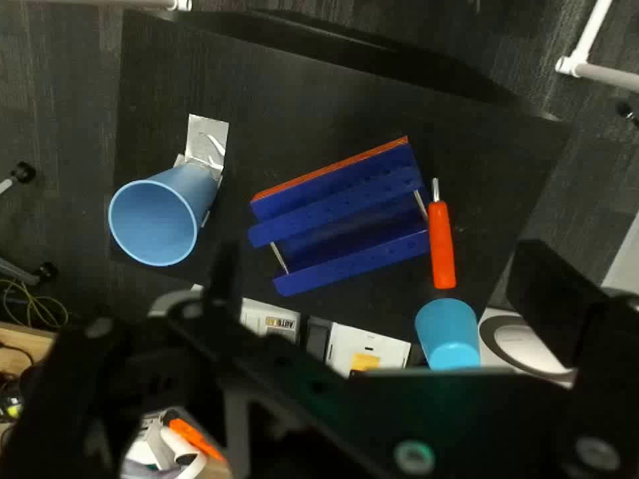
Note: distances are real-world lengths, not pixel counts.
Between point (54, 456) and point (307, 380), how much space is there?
0.132 feet

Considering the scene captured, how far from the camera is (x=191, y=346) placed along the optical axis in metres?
0.105

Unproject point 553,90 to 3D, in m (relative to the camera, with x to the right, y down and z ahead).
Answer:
(0.644, -0.411, 1.383)

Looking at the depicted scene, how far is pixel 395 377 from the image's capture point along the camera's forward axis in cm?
9.2

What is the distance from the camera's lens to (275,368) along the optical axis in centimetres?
8.6

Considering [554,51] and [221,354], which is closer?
[221,354]

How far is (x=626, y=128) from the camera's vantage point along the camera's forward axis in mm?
1399

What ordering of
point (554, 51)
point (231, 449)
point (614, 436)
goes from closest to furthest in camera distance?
point (614, 436) → point (231, 449) → point (554, 51)

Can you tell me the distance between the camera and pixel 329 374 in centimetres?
8.6

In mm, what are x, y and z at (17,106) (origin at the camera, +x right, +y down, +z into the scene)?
(-1011, -445, 1593)

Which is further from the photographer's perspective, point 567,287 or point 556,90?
point 556,90

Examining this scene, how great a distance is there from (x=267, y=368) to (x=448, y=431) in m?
0.031

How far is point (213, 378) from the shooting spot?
115 mm

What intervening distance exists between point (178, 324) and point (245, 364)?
0.084ft

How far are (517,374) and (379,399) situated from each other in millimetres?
36

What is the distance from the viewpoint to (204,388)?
115 mm

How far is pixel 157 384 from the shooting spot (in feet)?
0.360
